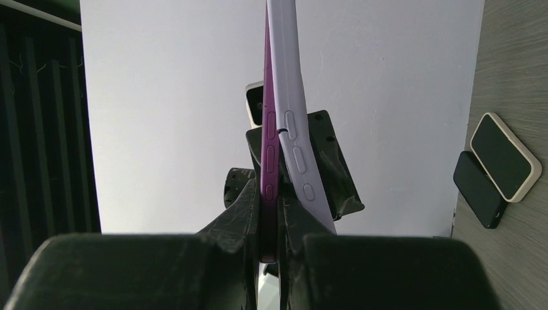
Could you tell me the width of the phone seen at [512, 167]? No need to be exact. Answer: About 3in
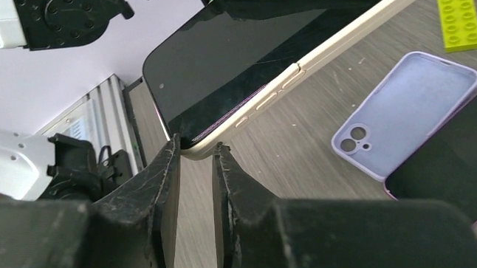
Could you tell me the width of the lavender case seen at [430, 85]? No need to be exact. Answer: About 3in
